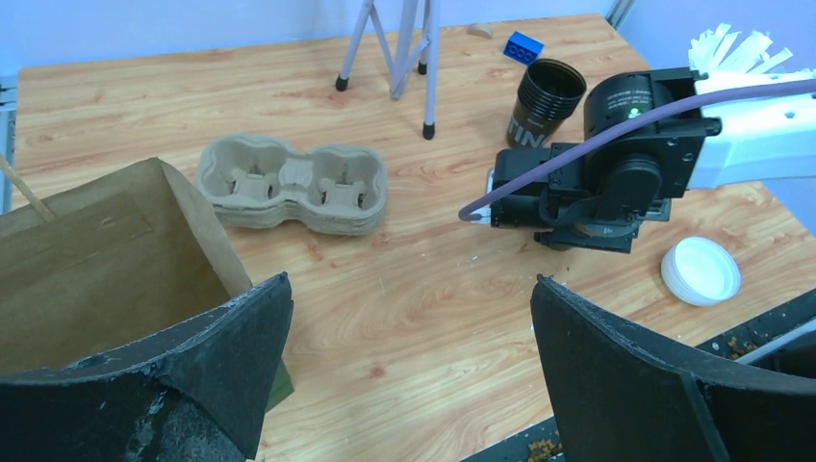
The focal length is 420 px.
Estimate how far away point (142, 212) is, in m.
0.266
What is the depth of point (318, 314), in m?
0.486
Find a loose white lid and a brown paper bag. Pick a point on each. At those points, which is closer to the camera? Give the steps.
Loose white lid: at (700, 271), depth ≈ 57.0 cm
Brown paper bag: at (87, 261), depth ≈ 26.2 cm
Depths: 26.2 < 57.0
Closer: brown paper bag
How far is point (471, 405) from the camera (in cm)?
45.9
